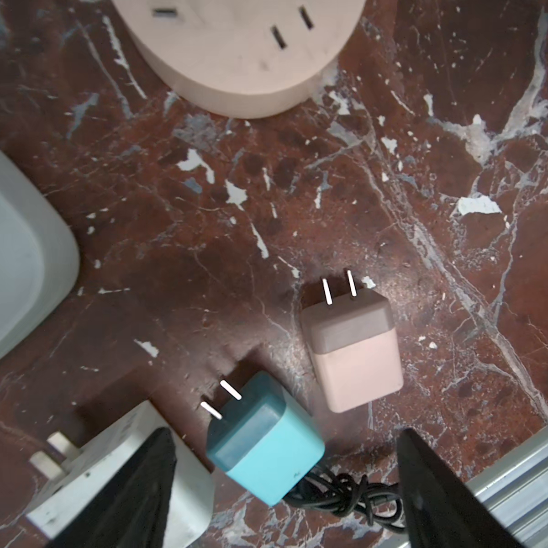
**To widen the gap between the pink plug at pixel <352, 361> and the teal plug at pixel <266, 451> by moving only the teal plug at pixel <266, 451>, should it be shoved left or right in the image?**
left

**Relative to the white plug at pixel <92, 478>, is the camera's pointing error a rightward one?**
yes

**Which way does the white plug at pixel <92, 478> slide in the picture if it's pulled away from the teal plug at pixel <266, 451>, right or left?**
left

